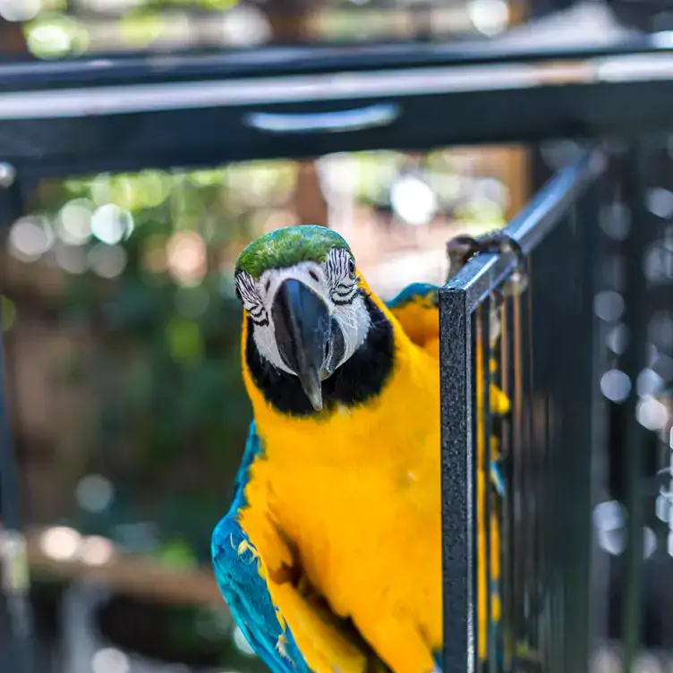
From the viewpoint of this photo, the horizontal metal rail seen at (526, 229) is 86.3 cm away.
